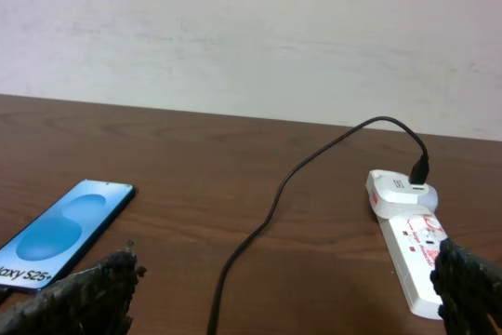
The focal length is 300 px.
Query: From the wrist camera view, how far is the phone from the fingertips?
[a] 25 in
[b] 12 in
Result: [b]
